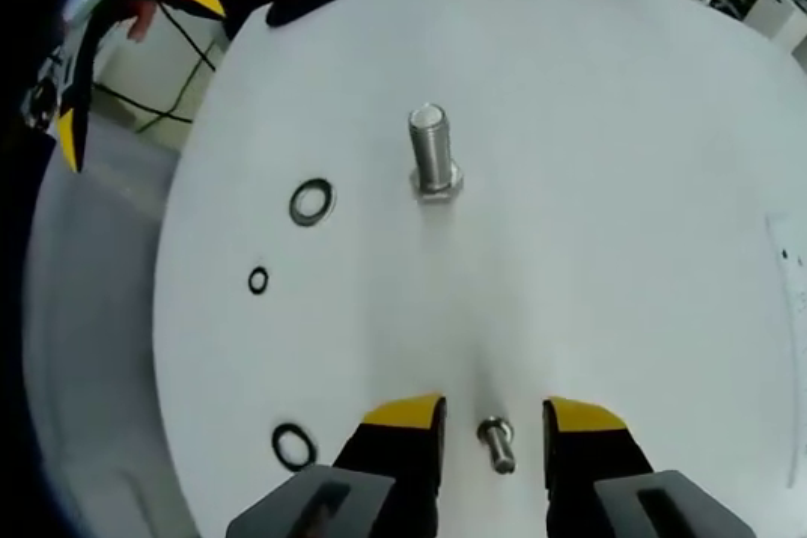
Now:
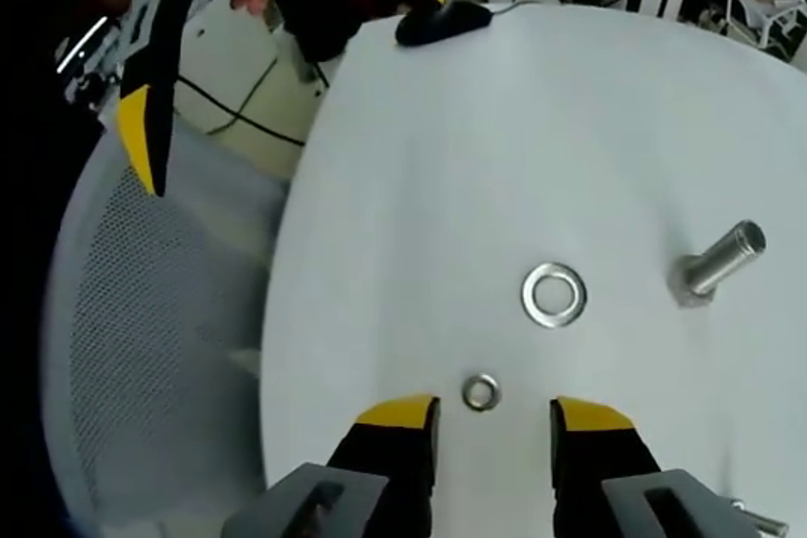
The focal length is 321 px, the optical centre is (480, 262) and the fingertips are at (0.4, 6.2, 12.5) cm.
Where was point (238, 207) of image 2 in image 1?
[143, 180]
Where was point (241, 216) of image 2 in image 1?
[145, 186]
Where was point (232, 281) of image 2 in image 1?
[137, 234]
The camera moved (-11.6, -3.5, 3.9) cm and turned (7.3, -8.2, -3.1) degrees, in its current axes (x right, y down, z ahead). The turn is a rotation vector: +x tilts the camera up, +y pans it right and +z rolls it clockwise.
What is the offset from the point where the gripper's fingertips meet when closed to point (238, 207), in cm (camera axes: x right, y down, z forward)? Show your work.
Same point in image 1: (143, 180)
Lens distortion: too large to triangulate
Estimated depth ~ 18.2 cm
Right of the camera ~ -17.7 cm
Down from the camera ~ -4.0 cm
From the fingertips = (right, down, depth) - fingertips = (-17.7, -4.0, 18.2) - (0.4, 6.2, 12.5) = (-18.1, -10.2, 5.7) cm
Is that point where the fingertips would close? no
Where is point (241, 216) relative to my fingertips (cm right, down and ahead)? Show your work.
Same point in image 1: (145, 186)
Lens distortion: too large to triangulate
Estimated depth ~ 18.4 cm
Right of the camera ~ -17.4 cm
Down from the camera ~ -3.3 cm
From the fingertips = (right, down, depth) - fingertips = (-17.4, -3.3, 18.4) - (0.4, 6.2, 12.5) = (-17.8, -9.5, 5.9) cm
Is that point where the fingertips would close? no
